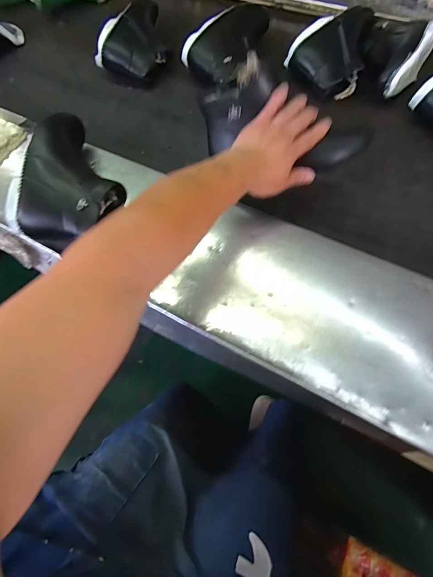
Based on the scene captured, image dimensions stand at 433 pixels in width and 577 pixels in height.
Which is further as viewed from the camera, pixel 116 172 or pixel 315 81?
pixel 315 81

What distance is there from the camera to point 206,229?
1.131ft

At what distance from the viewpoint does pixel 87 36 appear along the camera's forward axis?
812 millimetres

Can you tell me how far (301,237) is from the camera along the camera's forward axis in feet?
1.591

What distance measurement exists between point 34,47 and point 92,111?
1.255 feet

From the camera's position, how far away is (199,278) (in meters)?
0.465

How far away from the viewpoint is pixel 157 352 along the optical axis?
106.2cm

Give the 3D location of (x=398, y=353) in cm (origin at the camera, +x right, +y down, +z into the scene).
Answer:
(23.2, 8.3, 40.9)

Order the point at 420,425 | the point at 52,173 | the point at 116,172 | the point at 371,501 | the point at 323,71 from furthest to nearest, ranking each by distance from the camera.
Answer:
the point at 371,501, the point at 323,71, the point at 116,172, the point at 52,173, the point at 420,425

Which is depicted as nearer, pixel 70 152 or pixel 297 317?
pixel 297 317

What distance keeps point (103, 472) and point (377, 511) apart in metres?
0.895

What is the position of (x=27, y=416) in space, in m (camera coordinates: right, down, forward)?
(-0.113, 0.076, 0.181)

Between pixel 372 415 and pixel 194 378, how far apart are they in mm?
717

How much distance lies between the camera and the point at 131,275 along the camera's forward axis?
0.253 metres

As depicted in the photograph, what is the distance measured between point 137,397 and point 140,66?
0.935 meters

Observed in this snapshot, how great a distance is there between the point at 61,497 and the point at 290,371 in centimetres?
42.4

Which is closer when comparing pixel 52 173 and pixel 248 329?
pixel 248 329

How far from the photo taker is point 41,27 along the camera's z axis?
2.758ft

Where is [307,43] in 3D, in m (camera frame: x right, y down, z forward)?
(0.198, -0.540, 0.681)

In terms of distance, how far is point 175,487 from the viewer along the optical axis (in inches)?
21.74

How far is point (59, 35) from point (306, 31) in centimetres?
65.9

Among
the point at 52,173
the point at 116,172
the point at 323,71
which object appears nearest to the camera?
the point at 52,173

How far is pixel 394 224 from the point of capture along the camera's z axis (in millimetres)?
539
